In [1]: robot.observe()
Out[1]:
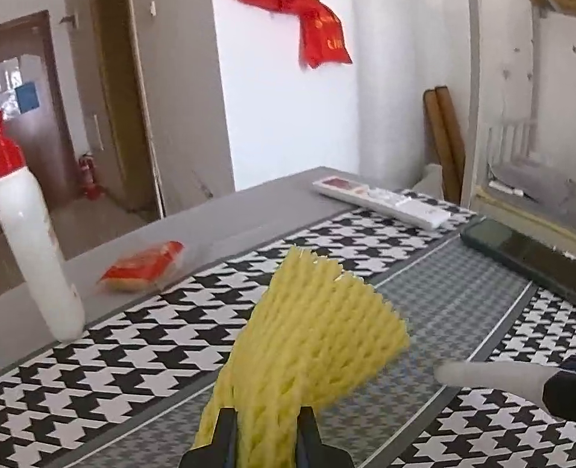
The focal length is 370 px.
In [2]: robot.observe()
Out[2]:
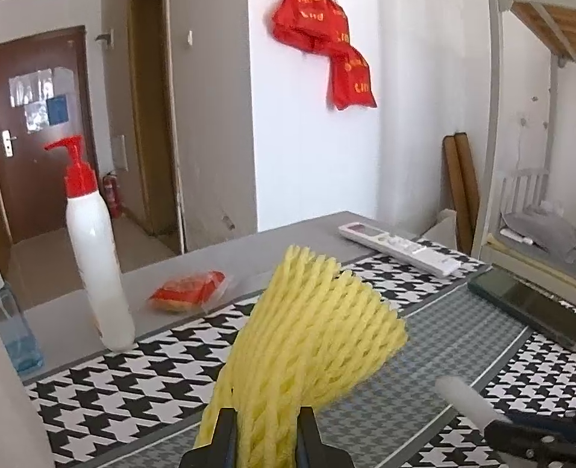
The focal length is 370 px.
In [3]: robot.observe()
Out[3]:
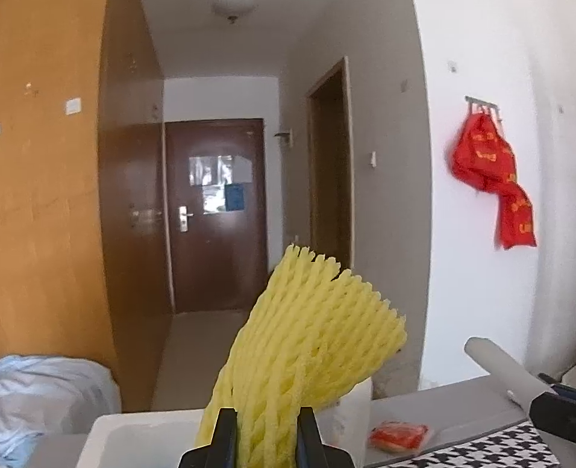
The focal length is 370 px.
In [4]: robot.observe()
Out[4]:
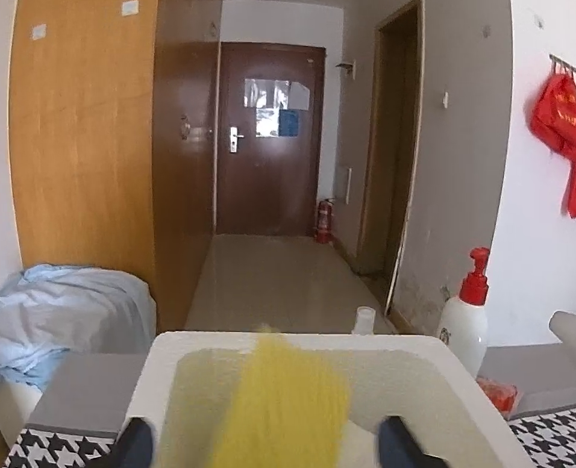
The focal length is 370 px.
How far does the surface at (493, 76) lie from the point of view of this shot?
I'd say 1.256 m.
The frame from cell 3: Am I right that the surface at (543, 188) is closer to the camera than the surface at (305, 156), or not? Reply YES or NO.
YES
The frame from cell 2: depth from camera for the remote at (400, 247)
Somewhere near 0.493 m.
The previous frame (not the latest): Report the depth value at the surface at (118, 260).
It's about 1.491 m away.
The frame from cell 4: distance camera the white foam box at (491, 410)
Depth: 0.151 m.
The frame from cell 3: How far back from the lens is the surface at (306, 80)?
2.939 m.
